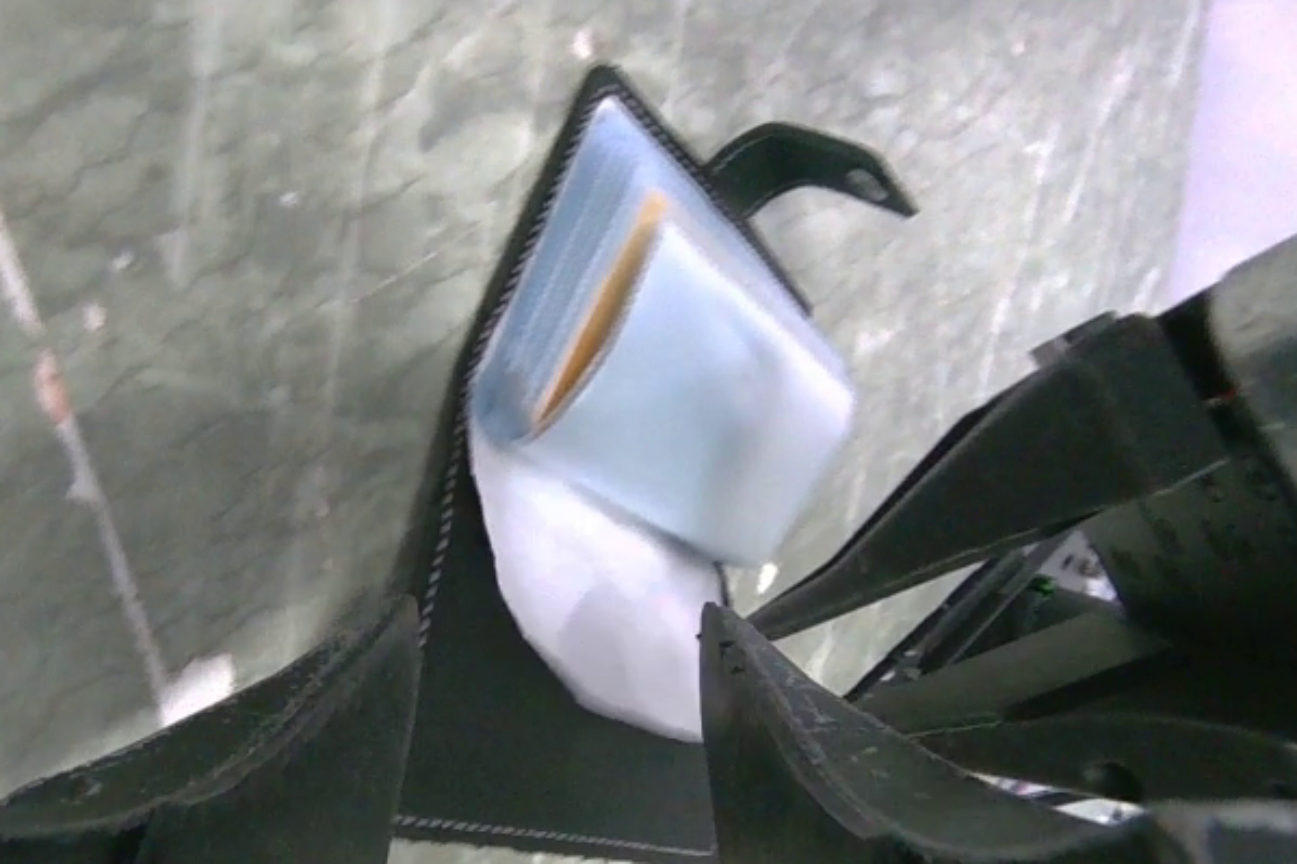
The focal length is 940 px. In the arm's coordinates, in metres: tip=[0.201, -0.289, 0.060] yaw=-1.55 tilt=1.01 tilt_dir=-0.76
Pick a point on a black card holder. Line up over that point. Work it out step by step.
Black card holder: at (538, 776)
Where the gripper would land: (377, 558)
Error right in the image ≈ 0.029 m
Error up in the image ≈ -0.053 m
Image right, in the arm's axes = (cos(yaw), sin(yaw)) = (cos(-1.55), sin(-1.55)) = (0.021, -1.000)
Image up, in the arm's axes = (-sin(yaw), cos(yaw)) = (1.000, 0.021)
Move = error right · image right + error up · image up = 0.029 · (0.021, -1.000) + (-0.053) · (1.000, 0.021) = (-0.052, -0.030) m
Target = tip + move = (0.201, -0.289) + (-0.052, -0.030) = (0.149, -0.319) m
Length of the move = √((-0.052)² + (-0.030)²) = 0.060 m
Lined up to begin with (within 0.02 m)? 0.060 ≥ 0.02, so no
